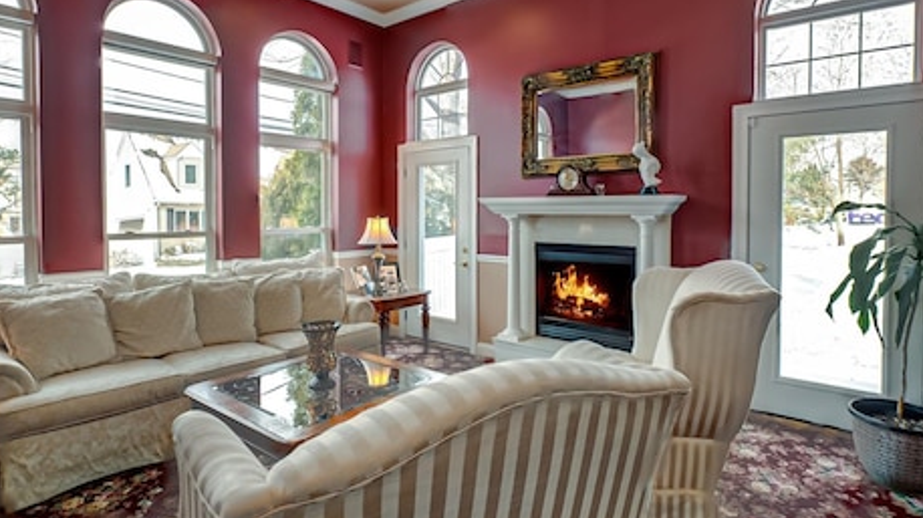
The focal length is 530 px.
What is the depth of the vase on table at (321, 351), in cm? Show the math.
Edges: (320, 320), (329, 387)
Physical span ≈ 33.9 cm
Apparent span = √((329 − 320)² + (387 − 320)²) = 68 px
Depth = focal length × physical span ÷ apparent span = 530 × 33.9 ÷ 68 = 264.2 cm
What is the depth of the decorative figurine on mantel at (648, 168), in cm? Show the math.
Edges: (642, 141), (653, 194)
Physical span ≈ 38.9 cm
Apparent span = √((653 − 642)² + (194 − 141)²) = 54 px
Depth = focal length × physical span ÷ apparent span = 530 × 38.9 ÷ 54 = 381.8 cm
